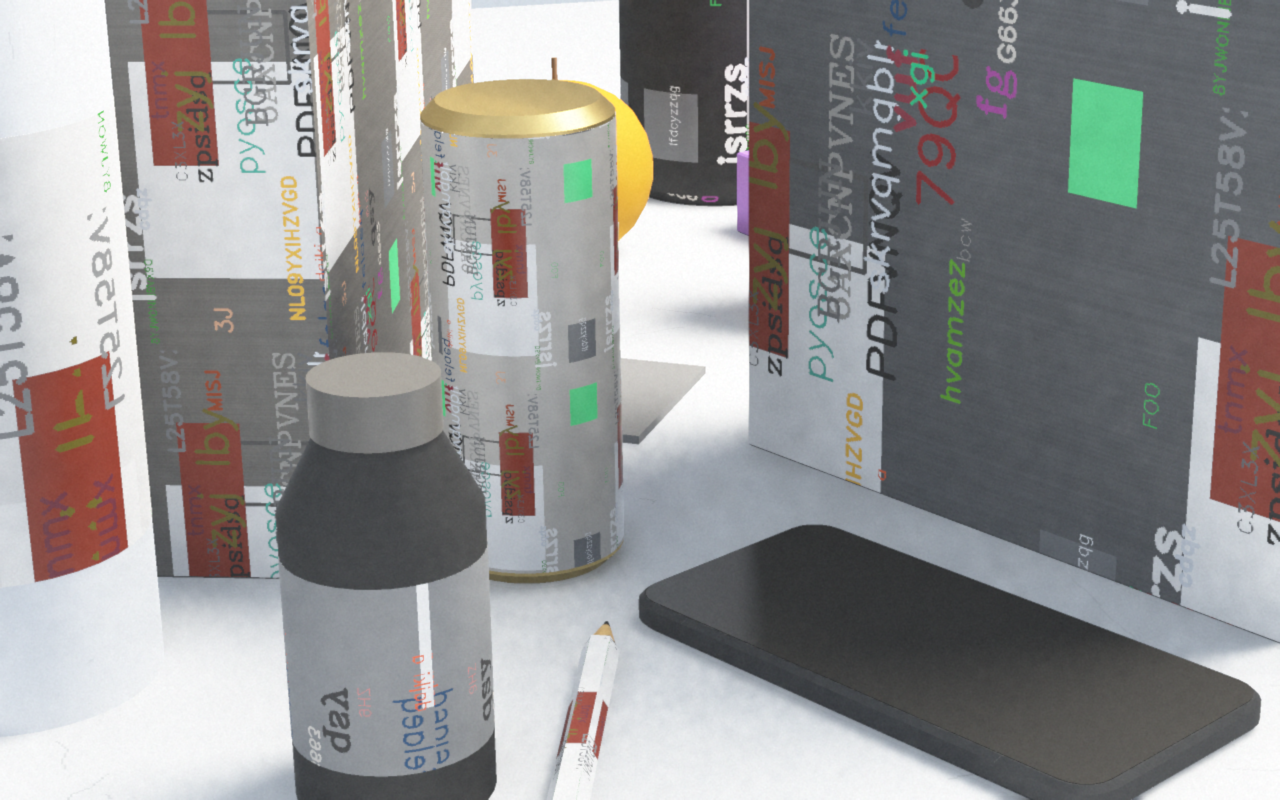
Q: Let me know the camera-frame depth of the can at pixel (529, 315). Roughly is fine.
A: 0.65 meters
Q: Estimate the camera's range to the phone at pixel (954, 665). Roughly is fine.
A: 0.61 meters
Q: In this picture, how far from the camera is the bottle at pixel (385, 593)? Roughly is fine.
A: 0.53 meters
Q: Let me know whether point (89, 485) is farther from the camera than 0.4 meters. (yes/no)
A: yes
